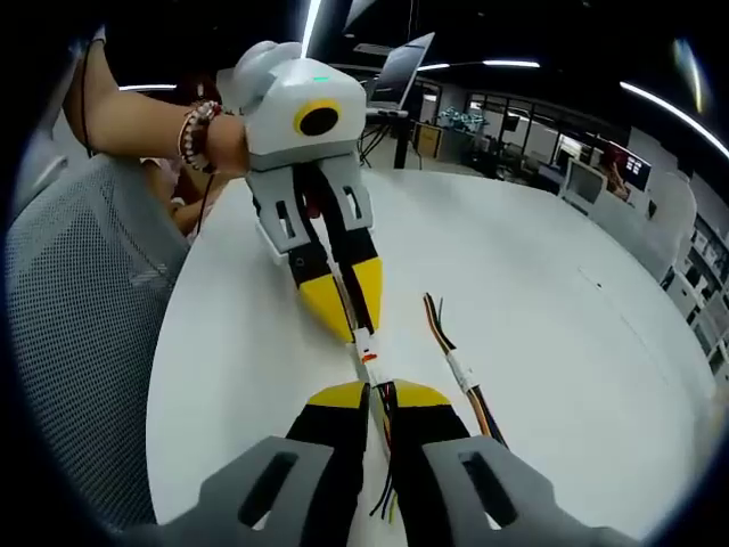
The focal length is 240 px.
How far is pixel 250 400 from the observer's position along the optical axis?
0.13m

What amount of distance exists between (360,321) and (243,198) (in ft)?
1.13

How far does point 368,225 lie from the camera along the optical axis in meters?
0.17

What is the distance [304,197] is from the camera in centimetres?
17.8

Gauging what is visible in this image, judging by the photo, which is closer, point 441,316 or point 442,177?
point 441,316

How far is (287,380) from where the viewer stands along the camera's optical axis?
0.478 feet

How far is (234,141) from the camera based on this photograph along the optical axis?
5.46 inches

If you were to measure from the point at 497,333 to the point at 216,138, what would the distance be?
0.961ft

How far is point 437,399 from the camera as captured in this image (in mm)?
86

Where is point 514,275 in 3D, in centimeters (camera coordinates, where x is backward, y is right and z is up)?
(-27.0, 17.9, 0.3)

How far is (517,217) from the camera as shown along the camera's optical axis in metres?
0.45

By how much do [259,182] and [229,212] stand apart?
241mm

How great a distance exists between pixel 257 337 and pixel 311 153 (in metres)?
0.14

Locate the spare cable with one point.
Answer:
(458, 373)

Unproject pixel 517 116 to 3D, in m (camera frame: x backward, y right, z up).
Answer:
(-3.472, 2.971, 3.307)

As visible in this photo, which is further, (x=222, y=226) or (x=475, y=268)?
(x=222, y=226)

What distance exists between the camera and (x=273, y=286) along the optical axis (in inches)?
8.38

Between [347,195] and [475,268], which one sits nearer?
[347,195]
